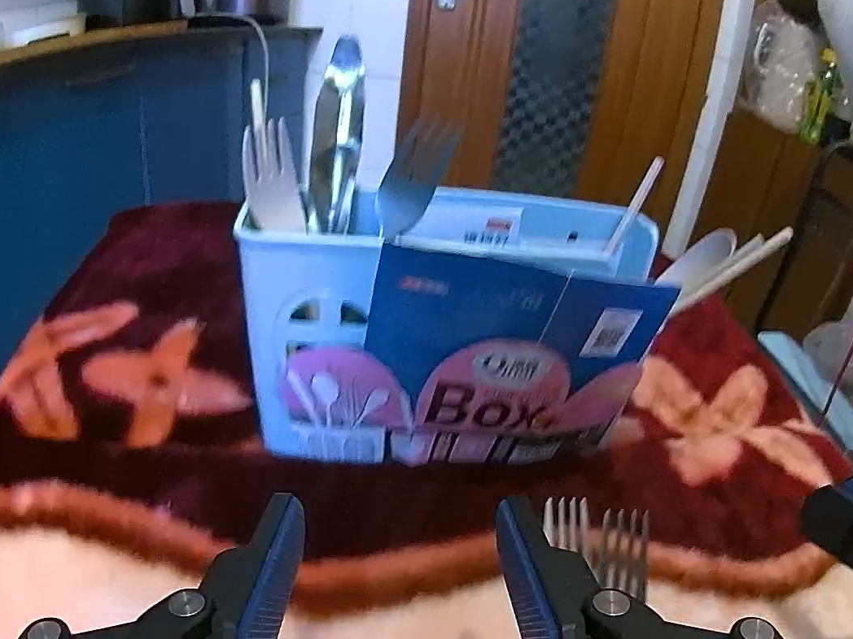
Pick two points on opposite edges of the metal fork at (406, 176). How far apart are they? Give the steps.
Actual size ~ 2.3 cm
Opposite edges: (388, 169), (436, 188)
Size in the image = sqrt((436 - 388)**2 + (188 - 169)**2) = 52 px
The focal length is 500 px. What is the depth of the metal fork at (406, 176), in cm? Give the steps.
Depth = focal length * actual size / size in the image = 500 * 2.3 / 52 = 22.1 cm
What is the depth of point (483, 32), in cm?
112.6
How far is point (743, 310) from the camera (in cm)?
91.8
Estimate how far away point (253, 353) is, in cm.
20.4
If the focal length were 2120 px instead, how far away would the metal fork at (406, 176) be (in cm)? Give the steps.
Depth = focal length * actual size / size in the image = 2120 * 2.3 / 52 = 93.8 cm
